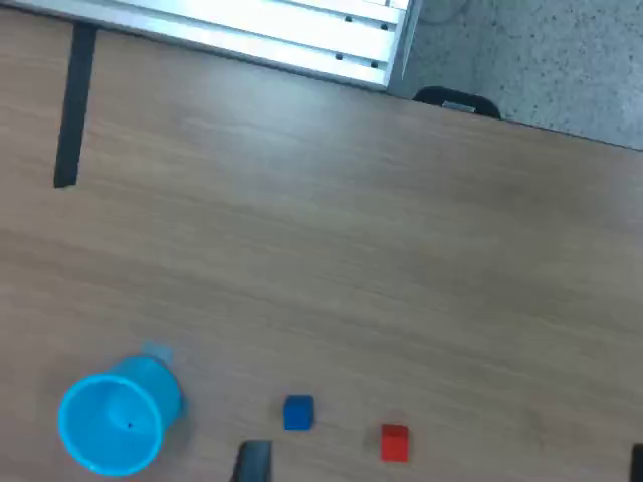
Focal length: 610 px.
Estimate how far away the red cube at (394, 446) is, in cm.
56.1
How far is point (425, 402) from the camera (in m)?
0.60
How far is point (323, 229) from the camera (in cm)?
58.5
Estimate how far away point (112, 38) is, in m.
0.58
